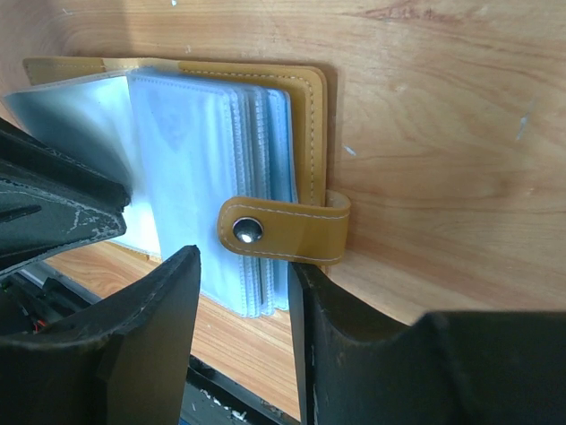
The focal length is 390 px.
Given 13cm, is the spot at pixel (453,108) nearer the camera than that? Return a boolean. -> true
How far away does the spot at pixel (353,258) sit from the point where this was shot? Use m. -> 0.142m
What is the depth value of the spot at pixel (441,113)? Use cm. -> 10.5cm
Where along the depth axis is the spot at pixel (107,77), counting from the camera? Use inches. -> 5.8in
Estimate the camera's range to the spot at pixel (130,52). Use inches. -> 6.1in
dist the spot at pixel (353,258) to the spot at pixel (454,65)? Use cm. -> 7.1cm
